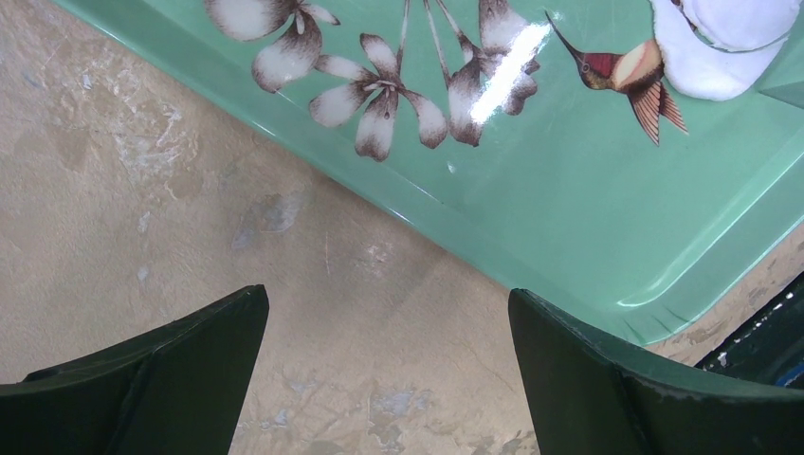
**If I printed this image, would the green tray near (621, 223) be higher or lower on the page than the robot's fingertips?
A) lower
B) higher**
B

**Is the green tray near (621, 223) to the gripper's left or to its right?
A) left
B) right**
B

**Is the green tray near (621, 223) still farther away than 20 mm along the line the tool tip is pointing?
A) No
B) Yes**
B

